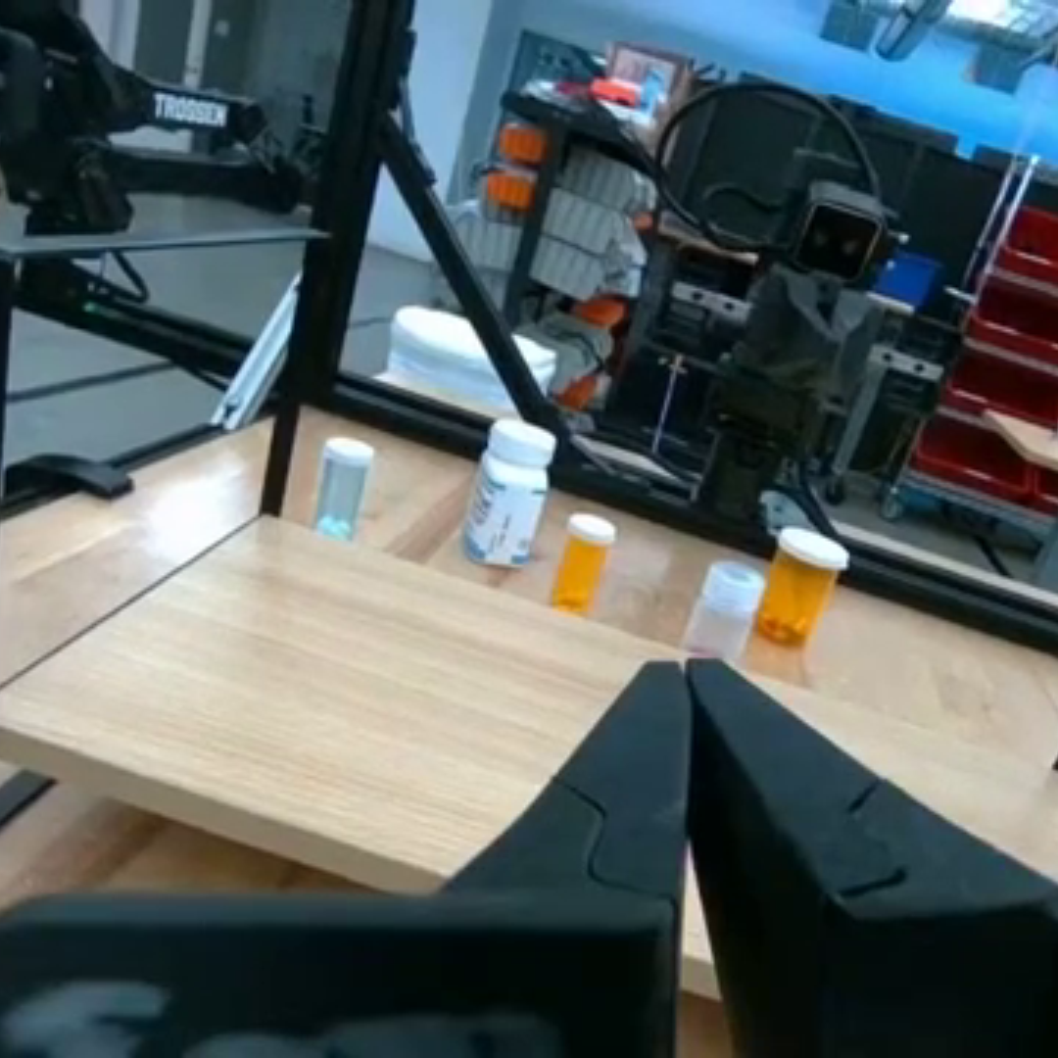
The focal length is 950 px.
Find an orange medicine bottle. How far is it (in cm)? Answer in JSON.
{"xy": [592, 530], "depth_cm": 52.3}
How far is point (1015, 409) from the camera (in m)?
4.45
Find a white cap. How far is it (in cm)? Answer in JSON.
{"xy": [806, 545], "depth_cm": 60.1}
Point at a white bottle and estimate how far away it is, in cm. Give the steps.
Position in the image: (512, 471)
Endpoints: (492, 562), (526, 425)
Apparent size = √((526 - 492)² + (562 - 425)²) = 141 px
Actual size ≈ 8.7 cm
Distance from the camera = focal length · actual size / apparent size = 950 · 8.7 / 141 = 58.6 cm
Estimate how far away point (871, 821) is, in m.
0.07
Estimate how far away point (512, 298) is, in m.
2.88
